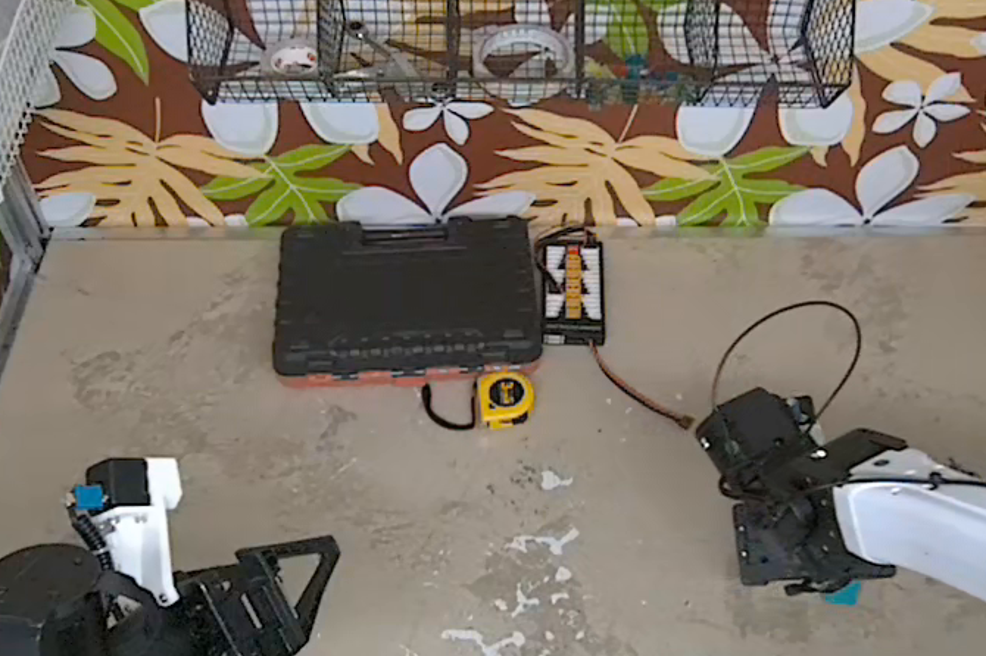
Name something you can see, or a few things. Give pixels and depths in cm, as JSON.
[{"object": "black battery holder box", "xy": [573, 272], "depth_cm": 116.8}, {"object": "black tool case", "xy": [409, 297], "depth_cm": 113.3}, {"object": "yellow tape measure", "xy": [506, 396], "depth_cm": 105.8}]
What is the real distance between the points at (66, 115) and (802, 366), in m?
0.815
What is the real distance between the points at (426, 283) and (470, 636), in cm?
38.9
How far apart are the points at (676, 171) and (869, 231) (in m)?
0.258
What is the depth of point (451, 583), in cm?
96.2
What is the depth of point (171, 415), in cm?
107.4
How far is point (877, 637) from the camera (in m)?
0.932
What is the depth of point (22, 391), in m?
1.106
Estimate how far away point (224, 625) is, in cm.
61.4
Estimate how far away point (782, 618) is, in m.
0.945
